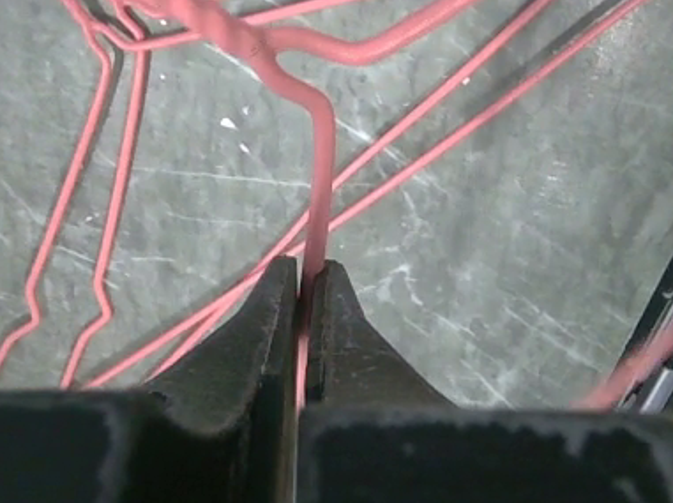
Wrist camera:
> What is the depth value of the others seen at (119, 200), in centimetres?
31
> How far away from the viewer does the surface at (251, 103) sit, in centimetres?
29
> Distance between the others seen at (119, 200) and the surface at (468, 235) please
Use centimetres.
16
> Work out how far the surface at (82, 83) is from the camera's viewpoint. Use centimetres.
29
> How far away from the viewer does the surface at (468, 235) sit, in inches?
12
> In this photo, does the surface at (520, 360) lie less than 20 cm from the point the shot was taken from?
no
